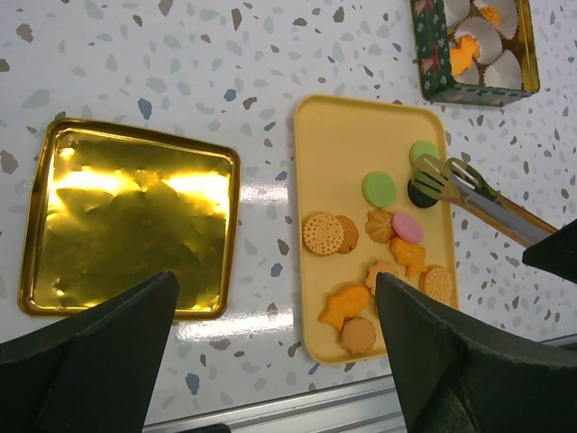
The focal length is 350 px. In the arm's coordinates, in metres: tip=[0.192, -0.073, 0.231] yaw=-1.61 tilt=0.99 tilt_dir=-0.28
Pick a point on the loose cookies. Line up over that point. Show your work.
Loose cookies: at (380, 226)
Spot straight below the gripper: (207, 265)
Error right in the picture ≈ 0.200 m
Error up in the picture ≈ 0.045 m
Picture right, in the arm's axes = (cos(yaw), sin(yaw)) = (cos(-1.61), sin(-1.61)) = (-0.039, -0.999)
Picture up, in the arm's axes = (-sin(yaw), cos(yaw)) = (0.999, -0.039)
Move = error right · picture right + error up · picture up = 0.200 · (-0.039, -0.999) + 0.045 · (0.999, -0.039) = (0.037, -0.202) m
Goal = tip + move = (0.192, -0.073) + (0.037, -0.202) = (0.229, -0.275) m
Length of the move = √(0.037² + (-0.202)²) = 0.205 m
Already lined up (within 0.02 m)? 0.205 ≥ 0.02, so no
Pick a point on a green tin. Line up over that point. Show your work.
Green tin: at (469, 91)
Spot straight below the gripper: (207, 265)
Error right in the picture ≈ 0.321 m
Error up in the picture ≈ 0.223 m
Picture right, in the arm's axes = (cos(yaw), sin(yaw)) = (cos(-1.61), sin(-1.61)) = (-0.039, -0.999)
Picture up, in the arm's axes = (-sin(yaw), cos(yaw)) = (0.999, -0.039)
Move = error right · picture right + error up · picture up = 0.321 · (-0.039, -0.999) + 0.223 · (0.999, -0.039) = (0.210, -0.329) m
Goal = tip + move = (0.192, -0.073) + (0.210, -0.329) = (0.402, -0.402) m
Length of the move = √(0.210² + (-0.329)²) = 0.390 m
Already lined up (within 0.02 m)? 0.390 ≥ 0.02, so no
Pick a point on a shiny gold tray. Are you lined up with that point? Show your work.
Shiny gold tray: at (135, 226)
Spot straight below the gripper: (207, 265)
Error right in the picture ≈ -0.068 m
Error up in the picture ≈ 0.035 m
Picture right, in the arm's axes = (cos(yaw), sin(yaw)) = (cos(-1.61), sin(-1.61)) = (-0.039, -0.999)
Picture up, in the arm's axes = (-sin(yaw), cos(yaw)) = (0.999, -0.039)
Move = error right · picture right + error up · picture up = -0.068 · (-0.039, -0.999) + 0.035 · (0.999, -0.039) = (0.038, 0.067) m
Goal = tip + move = (0.192, -0.073) + (0.038, 0.067) = (0.230, -0.006) m
Length of the move = √(0.038² + 0.067²) = 0.077 m
Lined up (within 0.02 m)? 0.077 ≥ 0.02, so no
